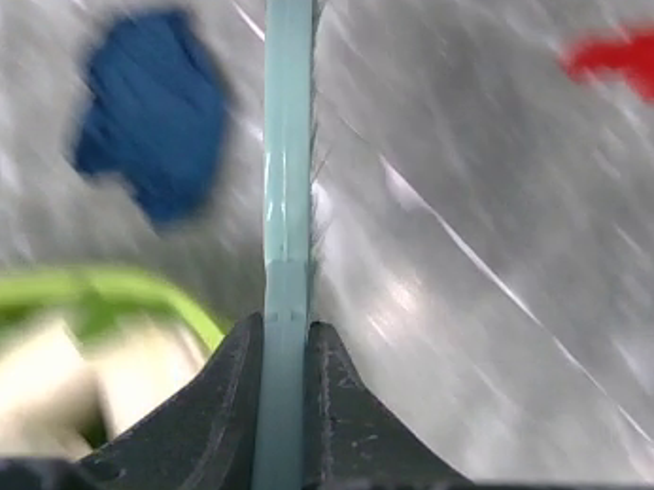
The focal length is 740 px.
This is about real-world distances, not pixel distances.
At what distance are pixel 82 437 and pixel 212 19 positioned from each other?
0.212 meters

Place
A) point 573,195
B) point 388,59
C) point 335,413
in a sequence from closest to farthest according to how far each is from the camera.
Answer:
1. point 335,413
2. point 573,195
3. point 388,59

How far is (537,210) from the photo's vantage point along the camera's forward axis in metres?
0.333

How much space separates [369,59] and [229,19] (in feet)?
0.253

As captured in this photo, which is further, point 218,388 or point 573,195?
point 573,195

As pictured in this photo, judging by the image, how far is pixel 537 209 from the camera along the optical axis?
33.3 cm

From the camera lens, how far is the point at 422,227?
0.350 m

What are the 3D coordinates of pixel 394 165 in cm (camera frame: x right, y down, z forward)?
(3.2, -3.8, 35.2)

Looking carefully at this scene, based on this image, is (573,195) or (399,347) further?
(399,347)

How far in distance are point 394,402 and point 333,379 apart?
0.260m

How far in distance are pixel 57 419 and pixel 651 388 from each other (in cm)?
25.7

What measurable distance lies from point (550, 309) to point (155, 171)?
20.5cm

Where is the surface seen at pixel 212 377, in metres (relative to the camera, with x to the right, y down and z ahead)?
(-0.016, 0.019, 0.106)

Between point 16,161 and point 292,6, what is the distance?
306mm

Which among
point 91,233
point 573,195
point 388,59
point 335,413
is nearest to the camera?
point 335,413

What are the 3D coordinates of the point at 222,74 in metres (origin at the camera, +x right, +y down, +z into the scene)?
(-0.053, -0.087, 0.377)

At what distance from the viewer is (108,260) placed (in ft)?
1.320

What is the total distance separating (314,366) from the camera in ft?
0.366

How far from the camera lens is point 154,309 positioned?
1.005 ft

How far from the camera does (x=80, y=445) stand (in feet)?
0.969

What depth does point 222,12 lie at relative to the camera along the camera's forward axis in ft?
1.233

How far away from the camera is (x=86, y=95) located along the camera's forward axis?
1.300 feet

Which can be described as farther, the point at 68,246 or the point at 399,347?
the point at 68,246
